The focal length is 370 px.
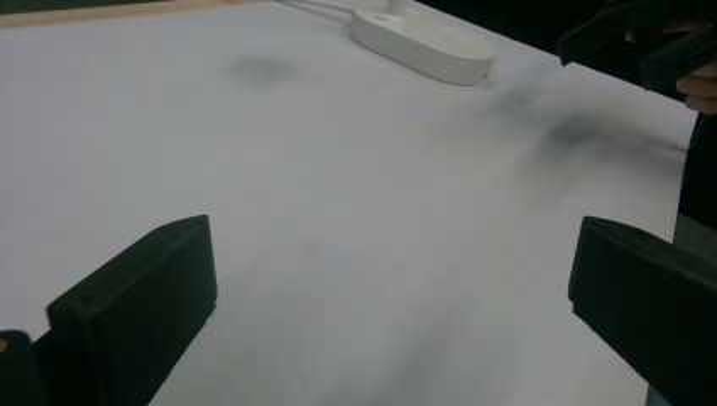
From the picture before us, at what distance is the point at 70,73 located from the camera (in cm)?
27.9

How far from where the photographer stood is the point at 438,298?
0.190m

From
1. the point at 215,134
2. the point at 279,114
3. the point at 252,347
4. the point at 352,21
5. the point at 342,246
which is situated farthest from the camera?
the point at 352,21

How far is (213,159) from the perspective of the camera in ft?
0.780

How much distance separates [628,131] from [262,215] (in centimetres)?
38.7

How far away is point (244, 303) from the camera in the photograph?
16.9 cm

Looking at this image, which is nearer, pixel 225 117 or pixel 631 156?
pixel 225 117

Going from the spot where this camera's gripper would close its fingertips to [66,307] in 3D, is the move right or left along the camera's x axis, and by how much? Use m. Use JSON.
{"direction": "left", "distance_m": 0.055}

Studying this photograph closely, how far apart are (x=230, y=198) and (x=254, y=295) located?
68 millimetres

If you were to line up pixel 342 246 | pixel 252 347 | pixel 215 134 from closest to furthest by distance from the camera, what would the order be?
pixel 252 347
pixel 342 246
pixel 215 134

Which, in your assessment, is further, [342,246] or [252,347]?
[342,246]

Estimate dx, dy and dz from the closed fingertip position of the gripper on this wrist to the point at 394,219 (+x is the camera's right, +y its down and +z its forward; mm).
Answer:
(13, 2, 113)

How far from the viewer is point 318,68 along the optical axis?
360 millimetres

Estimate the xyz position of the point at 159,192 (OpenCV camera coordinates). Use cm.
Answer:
(-11.4, -0.7, 21.0)

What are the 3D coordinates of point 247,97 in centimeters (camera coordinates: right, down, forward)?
(-9.1, -8.7, 30.0)

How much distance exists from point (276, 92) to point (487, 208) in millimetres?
197

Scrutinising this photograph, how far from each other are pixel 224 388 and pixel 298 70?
289mm

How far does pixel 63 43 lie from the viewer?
31.0cm

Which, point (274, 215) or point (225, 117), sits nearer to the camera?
point (274, 215)

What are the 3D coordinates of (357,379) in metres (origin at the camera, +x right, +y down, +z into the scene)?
(0.000, 0.074, 0.153)

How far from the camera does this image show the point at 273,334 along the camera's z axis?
0.530 feet

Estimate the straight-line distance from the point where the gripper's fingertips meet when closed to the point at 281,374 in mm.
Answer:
83

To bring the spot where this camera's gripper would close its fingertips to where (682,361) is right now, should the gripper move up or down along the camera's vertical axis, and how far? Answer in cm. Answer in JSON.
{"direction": "down", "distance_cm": 1.9}

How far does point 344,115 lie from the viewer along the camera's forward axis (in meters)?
0.304

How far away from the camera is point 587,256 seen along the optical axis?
74 mm

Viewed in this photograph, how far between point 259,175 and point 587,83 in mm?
442

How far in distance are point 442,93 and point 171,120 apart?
24.7cm
